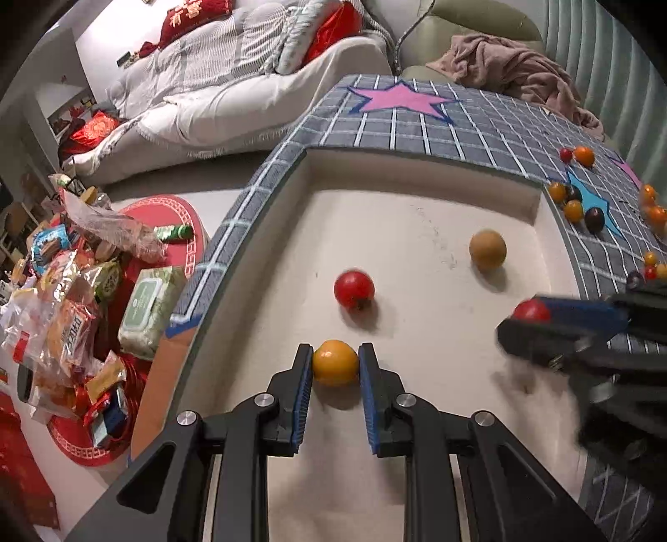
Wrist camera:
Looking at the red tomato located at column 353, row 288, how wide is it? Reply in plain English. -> The width across the red tomato located at column 353, row 288 works out to 2.1 centimetres.
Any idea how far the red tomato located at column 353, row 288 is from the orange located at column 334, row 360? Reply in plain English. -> A string stretched from the red tomato located at column 353, row 288 to the orange located at column 334, row 360 would measure 3.9 centimetres.
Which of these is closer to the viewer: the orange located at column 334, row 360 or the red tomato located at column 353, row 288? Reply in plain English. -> The nearer to the camera, of the orange located at column 334, row 360 and the red tomato located at column 353, row 288, is the orange.
